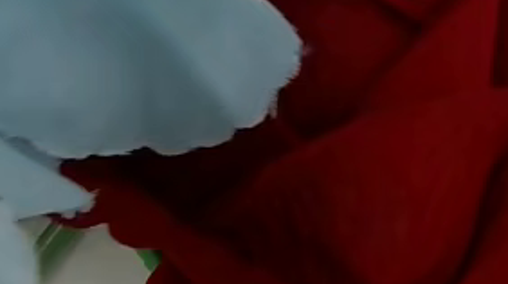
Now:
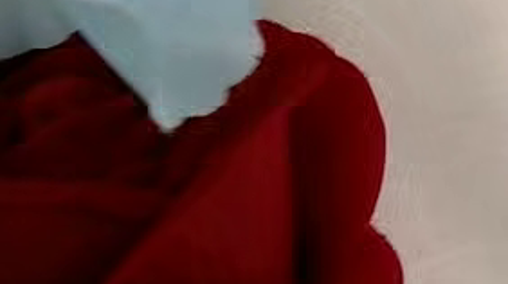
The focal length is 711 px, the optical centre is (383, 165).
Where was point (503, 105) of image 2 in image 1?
out of view
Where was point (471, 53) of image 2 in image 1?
out of view
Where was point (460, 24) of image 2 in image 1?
out of view
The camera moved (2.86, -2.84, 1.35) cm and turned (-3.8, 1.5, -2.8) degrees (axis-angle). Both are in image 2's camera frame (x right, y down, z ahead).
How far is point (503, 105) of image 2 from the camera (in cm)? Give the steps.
In image 1: out of view, so can't triangulate
Depth by eye: about 11.8 cm
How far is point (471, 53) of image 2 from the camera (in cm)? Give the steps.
In image 1: out of view, so can't triangulate
Depth by eye: about 11.6 cm
